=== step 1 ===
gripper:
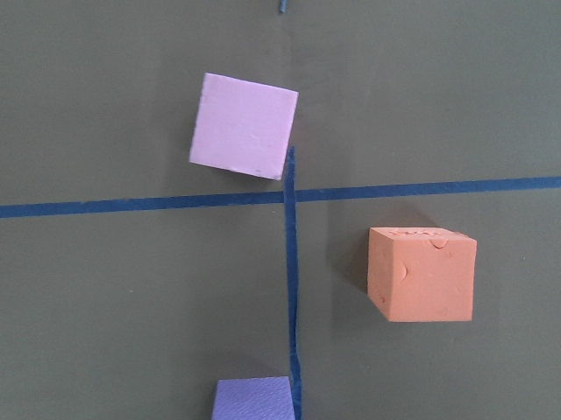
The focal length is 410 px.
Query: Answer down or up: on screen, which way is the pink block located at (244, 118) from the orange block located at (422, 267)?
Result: up
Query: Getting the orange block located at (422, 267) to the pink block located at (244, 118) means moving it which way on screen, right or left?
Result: left
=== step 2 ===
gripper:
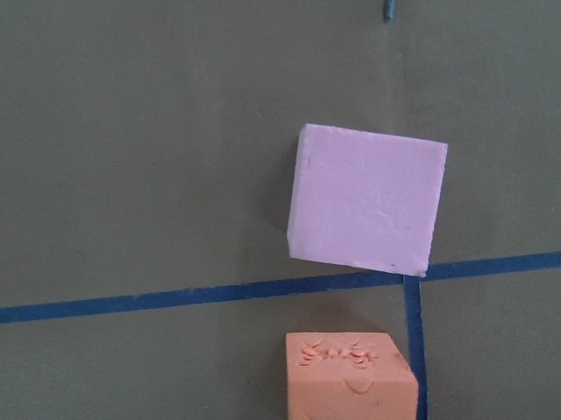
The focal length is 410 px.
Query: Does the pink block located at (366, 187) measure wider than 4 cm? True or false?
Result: True.
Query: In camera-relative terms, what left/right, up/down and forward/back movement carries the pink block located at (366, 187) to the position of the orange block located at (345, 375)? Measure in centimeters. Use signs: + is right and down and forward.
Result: (-0.7, 8.7, 1.2)
